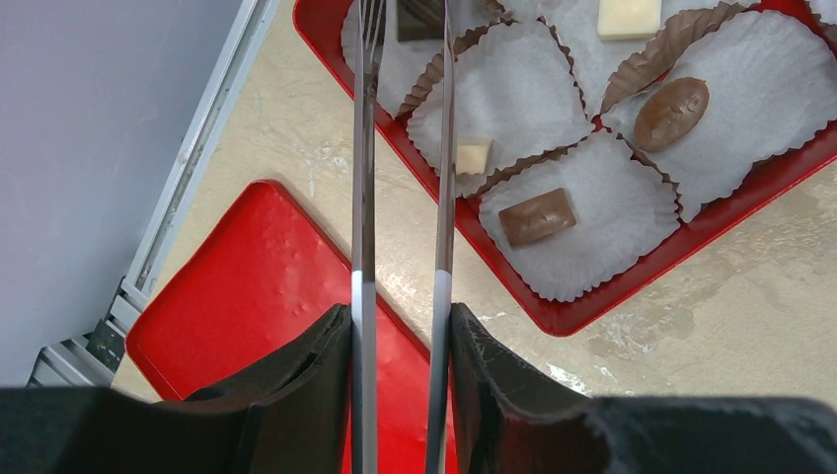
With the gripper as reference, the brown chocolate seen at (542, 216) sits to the right.
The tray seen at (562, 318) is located 9.8 centimeters from the end effector's fingertips.
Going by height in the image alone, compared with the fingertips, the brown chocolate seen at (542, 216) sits higher.
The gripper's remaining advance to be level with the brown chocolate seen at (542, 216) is 7.6 centimeters.
